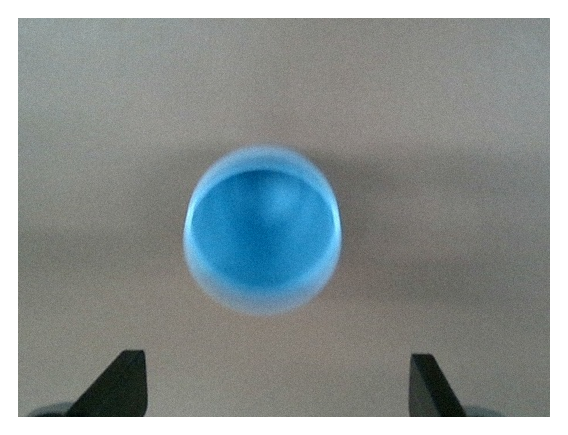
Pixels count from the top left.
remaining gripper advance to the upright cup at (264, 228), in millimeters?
Approximately 159 mm.
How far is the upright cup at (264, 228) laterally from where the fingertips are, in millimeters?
21 mm left.
